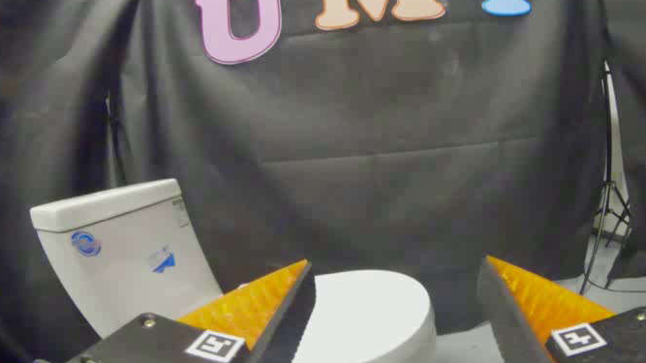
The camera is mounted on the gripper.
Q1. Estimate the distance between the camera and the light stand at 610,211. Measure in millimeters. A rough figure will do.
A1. 729

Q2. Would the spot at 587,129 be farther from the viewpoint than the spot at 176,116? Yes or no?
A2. No

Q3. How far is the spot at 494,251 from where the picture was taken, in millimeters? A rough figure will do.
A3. 787

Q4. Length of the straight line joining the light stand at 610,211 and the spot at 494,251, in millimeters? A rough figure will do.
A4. 469

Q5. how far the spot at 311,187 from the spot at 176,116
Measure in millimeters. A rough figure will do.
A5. 489

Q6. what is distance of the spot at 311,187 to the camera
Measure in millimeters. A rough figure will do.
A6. 860

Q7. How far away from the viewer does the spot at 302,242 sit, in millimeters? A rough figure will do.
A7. 898

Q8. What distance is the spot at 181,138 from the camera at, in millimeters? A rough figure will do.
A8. 907

